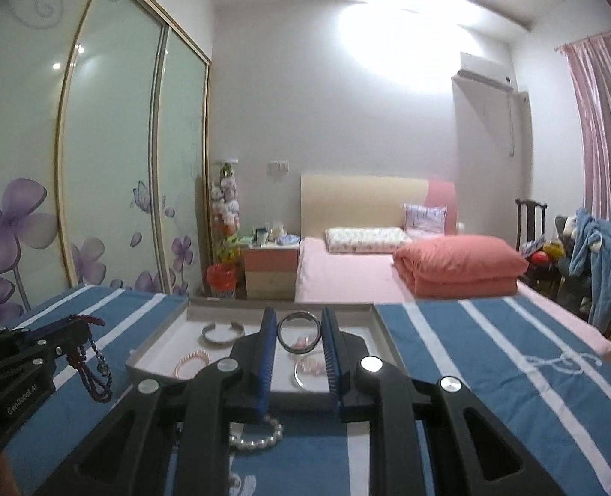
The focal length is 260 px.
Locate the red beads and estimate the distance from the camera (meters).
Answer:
(97, 370), 0.246 meters

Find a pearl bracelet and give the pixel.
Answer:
(258, 436)

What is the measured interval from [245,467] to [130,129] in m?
1.61

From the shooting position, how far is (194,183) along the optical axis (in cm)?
205.7

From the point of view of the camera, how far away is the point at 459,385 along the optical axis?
61 millimetres

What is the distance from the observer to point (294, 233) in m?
2.38

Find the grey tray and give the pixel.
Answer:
(157,342)

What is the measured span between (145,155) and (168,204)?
40.7 centimetres

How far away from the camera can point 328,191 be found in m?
2.23

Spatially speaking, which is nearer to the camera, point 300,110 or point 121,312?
point 121,312

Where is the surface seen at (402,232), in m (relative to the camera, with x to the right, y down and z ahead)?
(0.807, -0.133, 2.098)

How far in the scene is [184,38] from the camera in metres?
1.41

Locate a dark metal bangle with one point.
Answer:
[299, 332]

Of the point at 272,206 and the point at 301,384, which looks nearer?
the point at 301,384

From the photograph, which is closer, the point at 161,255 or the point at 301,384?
the point at 301,384

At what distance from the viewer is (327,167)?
225.3 centimetres

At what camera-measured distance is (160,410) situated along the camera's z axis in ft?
0.18

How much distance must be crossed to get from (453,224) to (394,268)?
3.606ft

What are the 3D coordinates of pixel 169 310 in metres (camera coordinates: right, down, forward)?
(-0.263, 0.120, 0.452)

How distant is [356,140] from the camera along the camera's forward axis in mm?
2189

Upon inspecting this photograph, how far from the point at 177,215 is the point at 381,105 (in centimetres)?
199.3
